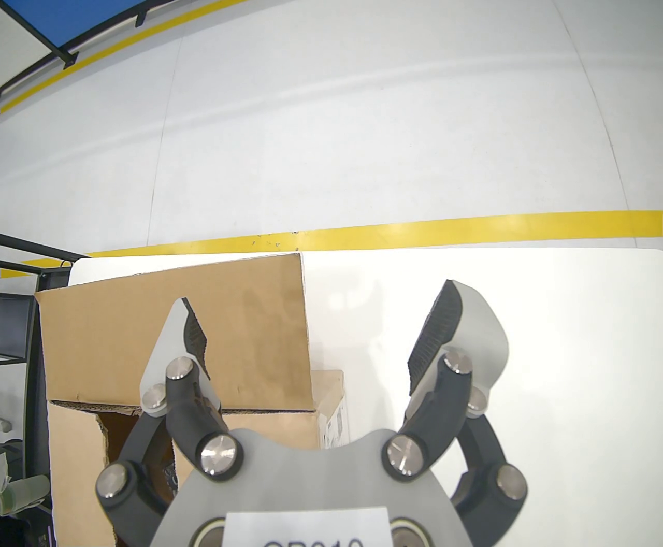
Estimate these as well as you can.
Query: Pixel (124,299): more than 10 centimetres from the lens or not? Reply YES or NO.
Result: YES.
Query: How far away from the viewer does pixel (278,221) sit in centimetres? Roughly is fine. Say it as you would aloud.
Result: One hundred one centimetres.
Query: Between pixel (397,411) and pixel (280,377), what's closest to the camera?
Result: Pixel (280,377).
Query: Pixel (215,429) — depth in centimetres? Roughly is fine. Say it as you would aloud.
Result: Seven centimetres.
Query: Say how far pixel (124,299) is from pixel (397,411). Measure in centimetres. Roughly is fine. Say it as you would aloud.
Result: Thirty-two centimetres.
